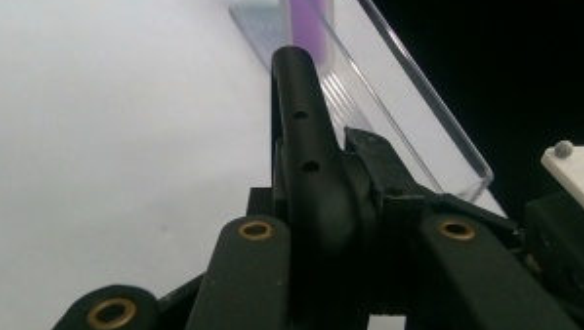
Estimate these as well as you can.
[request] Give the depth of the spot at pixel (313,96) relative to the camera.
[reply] The distance from the camera to the spot at pixel (313,96) is 0.130 m.
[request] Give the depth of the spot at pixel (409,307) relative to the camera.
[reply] The distance from the camera to the spot at pixel (409,307) is 0.084 m.
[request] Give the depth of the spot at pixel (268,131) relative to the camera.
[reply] The distance from the camera to the spot at pixel (268,131) is 0.336 m.
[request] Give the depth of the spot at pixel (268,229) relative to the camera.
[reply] The distance from the camera to the spot at pixel (268,229) is 0.076 m.
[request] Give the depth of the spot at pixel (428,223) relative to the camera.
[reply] The distance from the camera to the spot at pixel (428,223) is 0.077 m.
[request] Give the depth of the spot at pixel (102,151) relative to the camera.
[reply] The distance from the camera to the spot at pixel (102,151) is 0.242 m.
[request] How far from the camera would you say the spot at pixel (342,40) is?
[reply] In camera coordinates, the spot at pixel (342,40) has a depth of 0.480 m.
